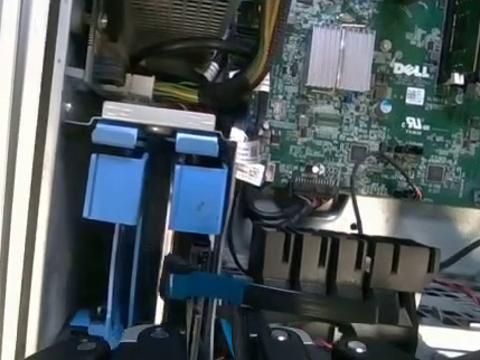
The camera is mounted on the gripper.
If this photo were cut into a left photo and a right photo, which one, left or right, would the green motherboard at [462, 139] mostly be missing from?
left

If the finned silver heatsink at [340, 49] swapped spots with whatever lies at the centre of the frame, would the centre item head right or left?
right

